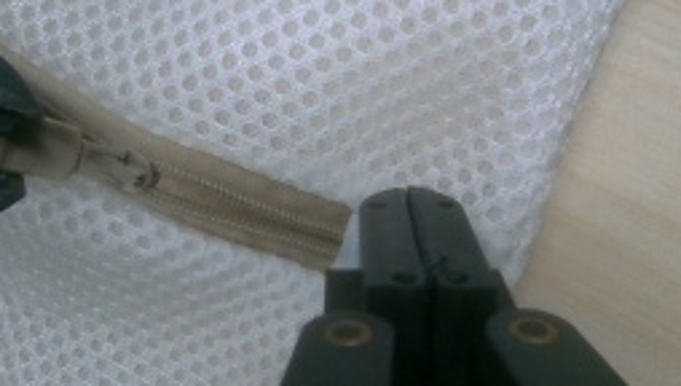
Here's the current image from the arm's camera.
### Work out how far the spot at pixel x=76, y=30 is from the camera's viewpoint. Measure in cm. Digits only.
13.0

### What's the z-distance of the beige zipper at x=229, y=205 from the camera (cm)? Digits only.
11.8

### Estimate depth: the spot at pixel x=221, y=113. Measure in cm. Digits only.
11.9

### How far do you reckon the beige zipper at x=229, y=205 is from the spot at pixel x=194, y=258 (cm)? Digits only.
1.4

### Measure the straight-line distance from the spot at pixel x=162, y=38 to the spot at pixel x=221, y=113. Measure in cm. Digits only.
2.2

